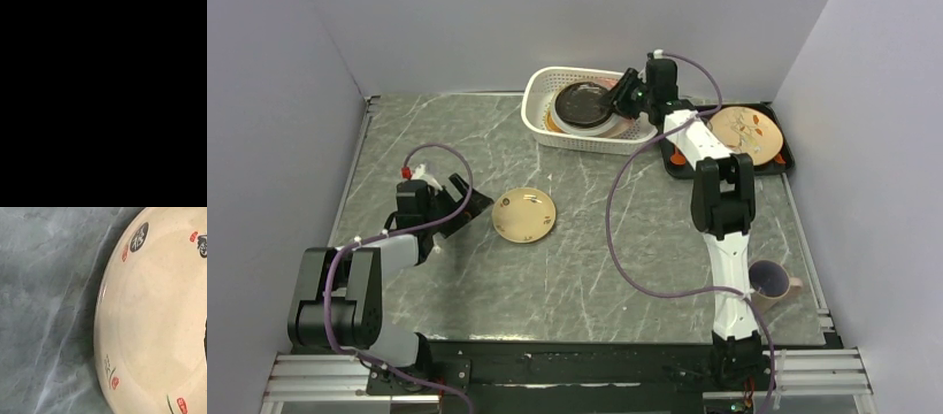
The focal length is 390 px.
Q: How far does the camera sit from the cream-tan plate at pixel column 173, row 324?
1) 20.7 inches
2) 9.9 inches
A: 2)
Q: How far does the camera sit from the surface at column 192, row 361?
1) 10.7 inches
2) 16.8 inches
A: 1)
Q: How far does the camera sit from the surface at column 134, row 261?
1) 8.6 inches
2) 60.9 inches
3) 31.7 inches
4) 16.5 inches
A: 1)
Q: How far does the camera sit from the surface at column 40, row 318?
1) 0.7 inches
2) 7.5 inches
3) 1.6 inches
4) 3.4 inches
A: 2)
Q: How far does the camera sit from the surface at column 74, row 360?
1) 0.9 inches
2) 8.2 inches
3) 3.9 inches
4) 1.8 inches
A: 2)
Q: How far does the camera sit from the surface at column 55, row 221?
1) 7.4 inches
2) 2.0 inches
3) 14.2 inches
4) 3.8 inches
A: 1)
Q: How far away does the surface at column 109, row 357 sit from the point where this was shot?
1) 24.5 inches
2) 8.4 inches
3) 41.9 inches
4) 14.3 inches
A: 2)
